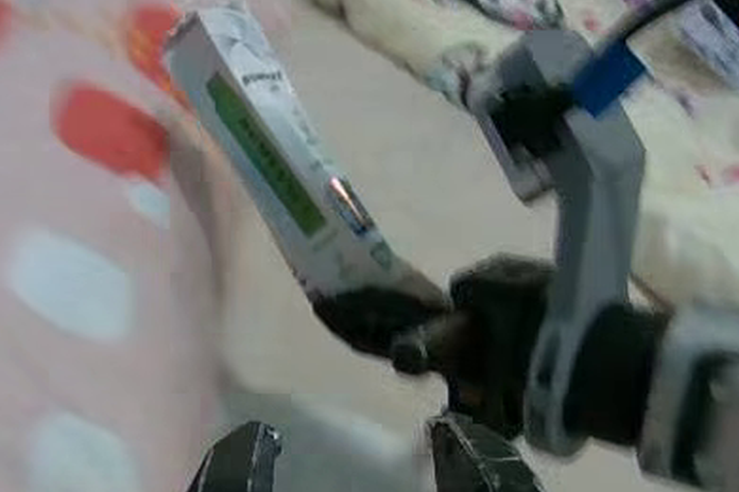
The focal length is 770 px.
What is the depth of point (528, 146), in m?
0.245
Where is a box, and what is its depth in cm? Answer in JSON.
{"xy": [271, 152], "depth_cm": 30.1}
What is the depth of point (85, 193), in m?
0.279
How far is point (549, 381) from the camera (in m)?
0.259
